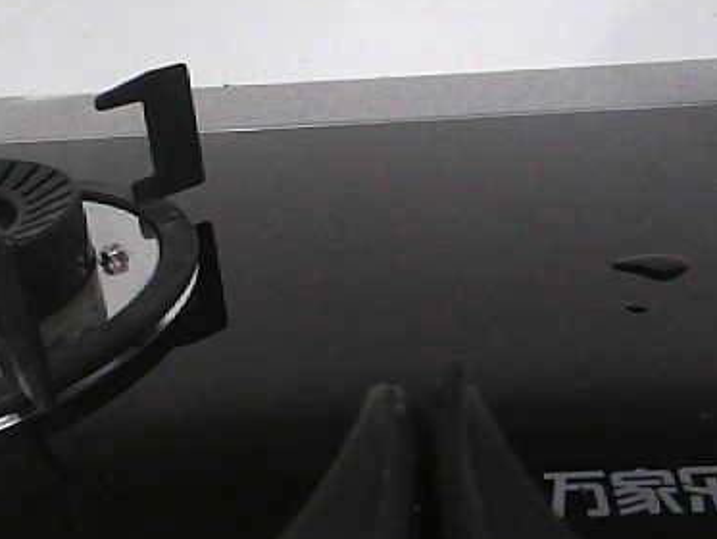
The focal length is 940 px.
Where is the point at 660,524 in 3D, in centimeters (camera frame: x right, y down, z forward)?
(6.9, 5.8, 22.0)

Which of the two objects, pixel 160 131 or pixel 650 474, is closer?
pixel 650 474

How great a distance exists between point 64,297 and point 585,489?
175mm

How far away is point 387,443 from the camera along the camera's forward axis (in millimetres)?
97

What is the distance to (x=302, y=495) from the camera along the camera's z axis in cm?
24.1

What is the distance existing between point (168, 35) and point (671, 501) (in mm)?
415

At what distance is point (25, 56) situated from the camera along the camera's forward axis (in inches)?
21.96

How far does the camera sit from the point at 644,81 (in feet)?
1.667

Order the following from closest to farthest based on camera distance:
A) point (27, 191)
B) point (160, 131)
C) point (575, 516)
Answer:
1. point (575, 516)
2. point (27, 191)
3. point (160, 131)

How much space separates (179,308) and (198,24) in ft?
0.891

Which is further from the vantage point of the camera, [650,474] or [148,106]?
[148,106]

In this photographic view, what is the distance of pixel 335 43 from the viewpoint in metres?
0.544

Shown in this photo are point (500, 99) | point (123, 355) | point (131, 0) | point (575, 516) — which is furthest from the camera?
point (131, 0)

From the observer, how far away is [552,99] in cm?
49.4

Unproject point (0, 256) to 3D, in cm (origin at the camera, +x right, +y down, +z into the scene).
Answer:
(-8.8, -0.4, 24.4)

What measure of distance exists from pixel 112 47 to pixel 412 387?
0.355m

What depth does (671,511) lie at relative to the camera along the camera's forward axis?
0.731ft

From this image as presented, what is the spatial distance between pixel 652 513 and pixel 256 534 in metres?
0.092

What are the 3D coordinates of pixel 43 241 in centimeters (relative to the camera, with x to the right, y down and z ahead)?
(-9.7, -0.9, 30.3)

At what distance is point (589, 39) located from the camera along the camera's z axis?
1.757 feet

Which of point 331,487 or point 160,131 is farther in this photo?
point 160,131

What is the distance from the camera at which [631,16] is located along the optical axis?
52.7 cm

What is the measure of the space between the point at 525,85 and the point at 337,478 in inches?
17.87
